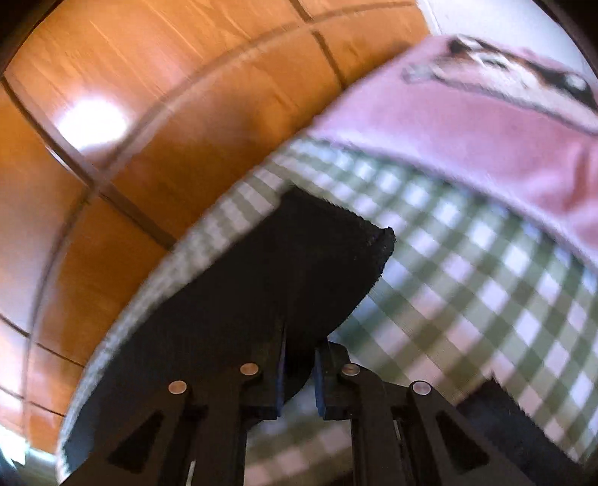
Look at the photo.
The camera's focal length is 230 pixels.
* **est. distance the checked sheet @ (470, 263) to the pants @ (281, 270) (meters):** 0.13
* **range to point (129, 151) (meters):** 0.23
* **proximity winner point (449, 337) vs the pants @ (281, 270):** point (449, 337)
* **point (261, 73) depth (from camera) (meters):** 0.27
* **the checked sheet @ (470, 263) depth value (meters):** 0.11
* **sensor-to-point (417, 421) distance (meters):** 0.05
